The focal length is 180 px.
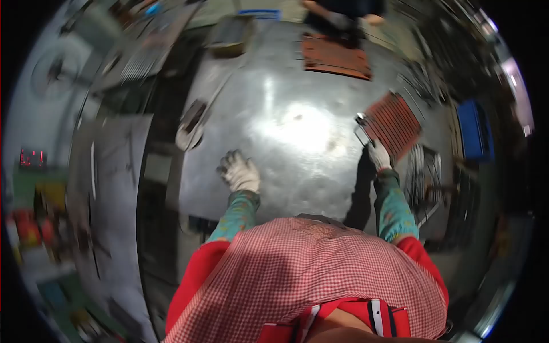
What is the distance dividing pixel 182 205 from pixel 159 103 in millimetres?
1453

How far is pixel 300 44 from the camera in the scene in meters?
0.612

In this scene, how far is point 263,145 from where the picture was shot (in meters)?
0.603

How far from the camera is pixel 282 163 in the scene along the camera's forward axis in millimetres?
598

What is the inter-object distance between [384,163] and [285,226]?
1.241 feet

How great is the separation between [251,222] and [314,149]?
0.336m

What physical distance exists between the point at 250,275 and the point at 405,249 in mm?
265

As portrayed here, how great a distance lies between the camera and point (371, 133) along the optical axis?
57.0 centimetres

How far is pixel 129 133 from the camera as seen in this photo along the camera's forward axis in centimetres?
49.0

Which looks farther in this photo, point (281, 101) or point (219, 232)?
point (281, 101)

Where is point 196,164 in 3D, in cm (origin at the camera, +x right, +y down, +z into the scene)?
(-27.1, -3.7, 60.5)

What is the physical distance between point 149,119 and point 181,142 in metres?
0.162

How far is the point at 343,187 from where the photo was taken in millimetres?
583

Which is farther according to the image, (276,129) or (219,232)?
(276,129)

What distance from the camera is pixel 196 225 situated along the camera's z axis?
127.8cm

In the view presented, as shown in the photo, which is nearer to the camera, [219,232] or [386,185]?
[219,232]

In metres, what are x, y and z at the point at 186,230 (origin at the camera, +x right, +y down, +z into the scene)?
(-0.696, 0.468, 1.289)

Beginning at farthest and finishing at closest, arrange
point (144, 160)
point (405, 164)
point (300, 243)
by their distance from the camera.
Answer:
point (405, 164), point (144, 160), point (300, 243)

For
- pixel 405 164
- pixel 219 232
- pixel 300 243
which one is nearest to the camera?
pixel 300 243

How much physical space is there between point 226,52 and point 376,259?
89.3 centimetres

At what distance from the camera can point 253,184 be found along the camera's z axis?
0.552 meters

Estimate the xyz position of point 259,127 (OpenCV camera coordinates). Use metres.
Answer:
(-0.038, -0.162, 0.603)

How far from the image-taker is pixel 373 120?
1.884 feet
